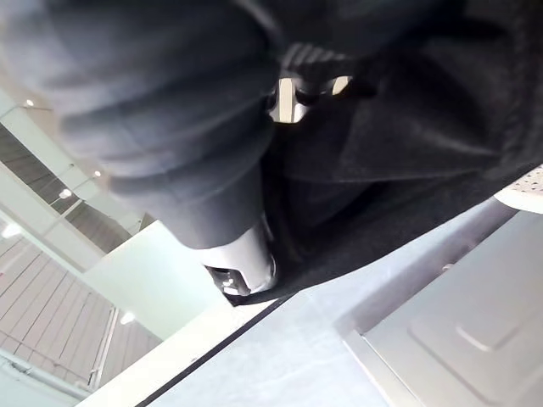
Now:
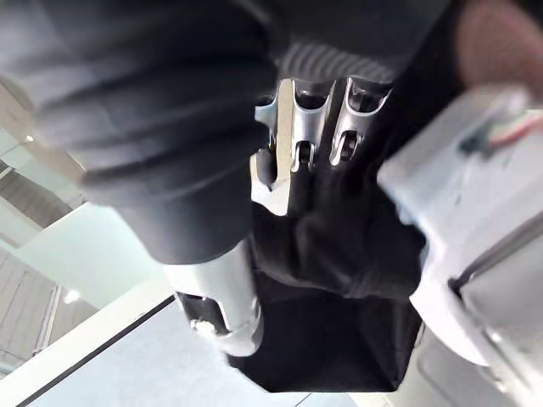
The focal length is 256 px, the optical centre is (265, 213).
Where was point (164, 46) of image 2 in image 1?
on the gripper
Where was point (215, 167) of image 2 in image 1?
on the gripper
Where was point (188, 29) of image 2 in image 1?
on the gripper
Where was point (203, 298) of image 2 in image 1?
on the gripper
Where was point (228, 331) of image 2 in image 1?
on the gripper
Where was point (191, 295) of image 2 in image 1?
on the gripper
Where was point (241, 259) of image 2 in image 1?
on the gripper
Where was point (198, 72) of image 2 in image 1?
on the gripper
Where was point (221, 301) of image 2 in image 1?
on the gripper
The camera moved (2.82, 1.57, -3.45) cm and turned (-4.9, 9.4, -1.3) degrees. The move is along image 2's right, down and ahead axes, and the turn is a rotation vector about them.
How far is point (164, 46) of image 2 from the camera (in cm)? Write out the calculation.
Match in image 1: it moves with the camera, so can't triangulate
Estimated depth ≈ 3.7 cm
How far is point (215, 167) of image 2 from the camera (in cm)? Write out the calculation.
Match in image 1: it moves with the camera, so can't triangulate
Estimated depth ≈ 4.9 cm
